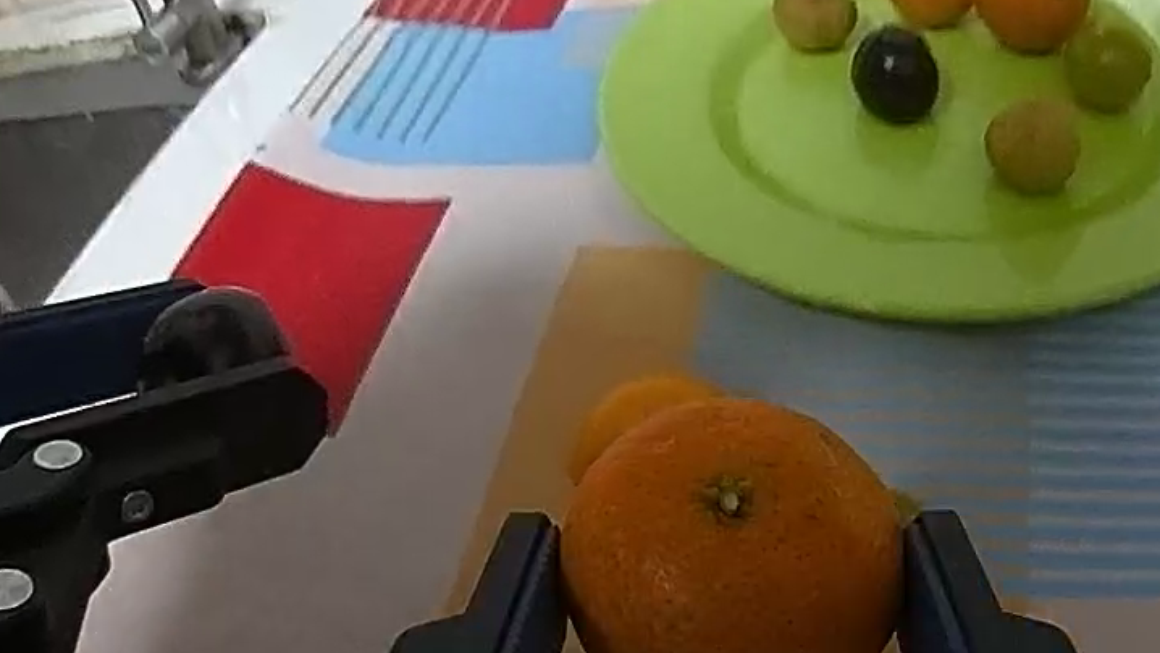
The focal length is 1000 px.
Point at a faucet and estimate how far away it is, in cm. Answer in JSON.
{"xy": [191, 29], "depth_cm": 42.6}
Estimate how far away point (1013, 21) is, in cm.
30.9
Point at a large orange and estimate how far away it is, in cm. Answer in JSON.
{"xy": [729, 540], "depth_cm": 9.6}
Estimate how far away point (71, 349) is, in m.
0.136
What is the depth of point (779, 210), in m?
0.270
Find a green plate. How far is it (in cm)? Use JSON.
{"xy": [737, 139], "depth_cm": 30.3}
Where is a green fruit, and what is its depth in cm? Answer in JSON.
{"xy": [1034, 146], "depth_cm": 26.2}
